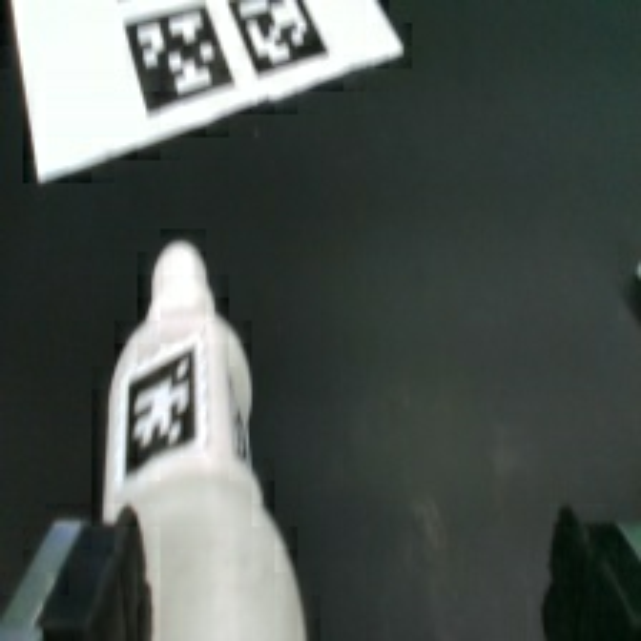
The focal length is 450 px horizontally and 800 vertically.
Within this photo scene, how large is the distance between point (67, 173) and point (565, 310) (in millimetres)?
238

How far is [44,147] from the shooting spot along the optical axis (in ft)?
0.681

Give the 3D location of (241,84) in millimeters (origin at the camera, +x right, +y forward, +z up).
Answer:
(-45, 247, 71)

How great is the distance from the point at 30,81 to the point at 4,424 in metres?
0.112

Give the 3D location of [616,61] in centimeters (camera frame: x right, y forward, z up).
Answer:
(20.9, 32.4, 10.3)

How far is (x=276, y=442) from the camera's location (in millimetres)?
172

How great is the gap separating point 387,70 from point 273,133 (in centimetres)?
8.1

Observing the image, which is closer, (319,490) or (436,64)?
(319,490)

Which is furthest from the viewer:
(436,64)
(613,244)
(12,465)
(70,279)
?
(436,64)

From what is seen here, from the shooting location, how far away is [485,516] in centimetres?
17.5

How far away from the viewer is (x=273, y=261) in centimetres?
20.5

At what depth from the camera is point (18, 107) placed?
0.215 metres

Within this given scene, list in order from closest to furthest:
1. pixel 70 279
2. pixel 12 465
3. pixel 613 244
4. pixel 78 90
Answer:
pixel 12 465 < pixel 70 279 < pixel 78 90 < pixel 613 244

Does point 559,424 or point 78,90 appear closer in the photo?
point 559,424

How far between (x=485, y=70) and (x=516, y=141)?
0.132ft

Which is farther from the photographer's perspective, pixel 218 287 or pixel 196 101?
pixel 196 101

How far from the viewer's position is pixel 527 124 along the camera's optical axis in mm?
277

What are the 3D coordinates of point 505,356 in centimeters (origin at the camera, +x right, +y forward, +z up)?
(8.2, 20.6, -1.0)

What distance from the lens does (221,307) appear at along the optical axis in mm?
190

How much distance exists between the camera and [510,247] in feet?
0.768

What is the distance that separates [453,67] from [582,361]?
131 mm

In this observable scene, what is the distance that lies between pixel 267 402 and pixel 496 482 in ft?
0.305

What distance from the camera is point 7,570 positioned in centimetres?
14.1
